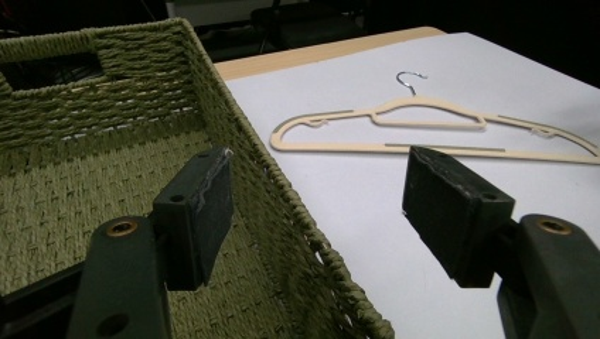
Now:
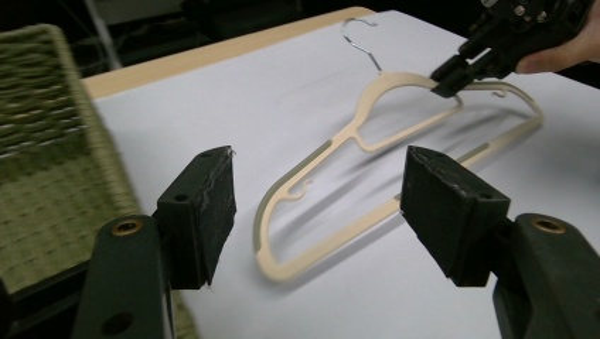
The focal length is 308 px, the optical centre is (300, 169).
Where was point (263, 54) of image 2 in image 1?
[340, 62]
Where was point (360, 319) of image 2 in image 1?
[436, 311]
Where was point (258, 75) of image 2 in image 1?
[335, 81]
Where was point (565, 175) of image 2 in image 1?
out of view
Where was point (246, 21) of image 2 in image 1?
[310, 34]
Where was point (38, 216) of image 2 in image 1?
[150, 179]
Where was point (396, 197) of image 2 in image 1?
hidden
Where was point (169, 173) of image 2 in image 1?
hidden
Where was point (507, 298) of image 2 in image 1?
on the gripper
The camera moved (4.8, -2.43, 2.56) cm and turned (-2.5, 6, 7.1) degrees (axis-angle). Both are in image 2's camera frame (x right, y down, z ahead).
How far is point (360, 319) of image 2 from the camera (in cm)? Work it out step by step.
Match in image 1: (436, 311)
Lens distortion: small
Without the rotation = (436, 311) rotated by (2.5, -6, -7.1) degrees = (412, 275)
Disparity in x = 412 - 360 = 52 px
Pixels from centre = 412 - 300 = 112 px
Depth = (focal length * move right - pixels from centre * move ahead) / disparity = (308 * 4.8 - 112 * 2.56) / 52 = (1478.4 - 286.72) / 52 = 1191.68 / 52 = 22.9 cm
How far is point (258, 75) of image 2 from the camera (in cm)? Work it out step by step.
Match in image 1: (335, 81)
Lens distortion: small
Without the rotation = (335, 81) rotated by (2.5, -6, -7.1) degrees = (291, 65)
Disparity in x = 291 - 258 = 33 px
Pixels from centre = 291 - 300 = -9 px
Depth = (focal length * move right - pixels from centre * move ahead) / disparity = (308 * 4.8 - (-9) * 2.56) / 33 = (1478.4 - (-23.04)) / 33 = 1501.44 / 33 = 45.5 cm
